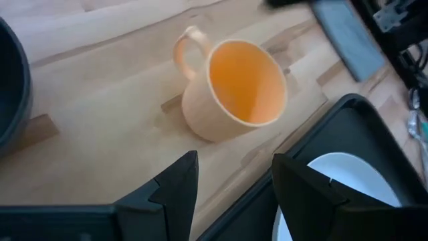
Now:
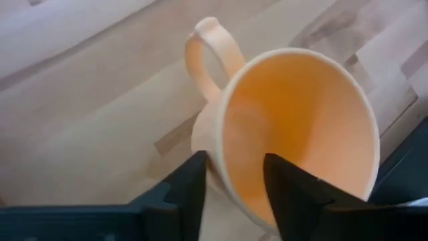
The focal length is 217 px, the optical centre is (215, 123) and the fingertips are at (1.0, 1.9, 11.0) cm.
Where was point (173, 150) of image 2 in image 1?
[173, 111]
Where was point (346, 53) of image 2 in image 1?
[282, 67]
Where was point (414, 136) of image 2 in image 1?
[323, 119]
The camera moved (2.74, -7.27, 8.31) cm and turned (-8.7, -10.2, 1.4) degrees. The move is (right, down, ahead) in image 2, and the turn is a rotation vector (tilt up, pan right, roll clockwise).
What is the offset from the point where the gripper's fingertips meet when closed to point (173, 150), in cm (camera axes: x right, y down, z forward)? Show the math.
Same point in image 1: (173, 111)
Lens distortion: small
Corrected for the turn = (173, 111) rotated by (8.7, 10.2, -1.4) degrees = (211, 78)
Parallax in y = 78 − 150 = -72 px
Pixels from centre = 78 − 123 = -45 px
Depth = (focal length × move down − pixels from centre × move ahead) / parallax = (217 × (-7.27) − (-45) × 8.31) / (-72) = (-1577.59 − (-373.95)) / (-72) = -1203.64 / (-72) = 16.7 cm
Right of the camera = (x − centre x) × depth / focal length = (173 − 215) × 16.7 / 217 = -3.2 cm
Down from the camera = (y − centre y) × depth / focal length = (150 − 123) × 16.7 / 217 = 2.1 cm
From the fingertips = (right, down, depth) − fingertips = (-3.2, 2.1, 16.7) − (1.0, 1.9, 11.0) = (-4.2, 0.2, 5.7) cm
If I closed now, would that point be between the fingertips? no
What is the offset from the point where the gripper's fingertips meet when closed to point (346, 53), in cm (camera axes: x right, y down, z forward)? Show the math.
Same point in image 1: (282, 67)
Lens distortion: small
Corrected for the turn = (282, 67) rotated by (8.7, 10.2, -1.4) degrees = (331, 22)
Parallax in y = 22 − 53 = -31 px
Pixels from centre = 22 − 123 = -101 px
Depth = (focal length × move down − pixels from centre × move ahead) / parallax = (217 × (-7.27) − (-101) × 8.31) / (-31) = (-1577.59 − (-839.31)) / (-31) = -738.28 / (-31) = 23.8 cm
Right of the camera ≈ 14.5 cm
Down from the camera ≈ -7.7 cm
From the fingertips = (right, down, depth) − fingertips = (14.5, -7.7, 23.8) − (1.0, 1.9, 11.0) = (13.5, -9.6, 12.8) cm
If I closed now, would that point be between the fingertips? no
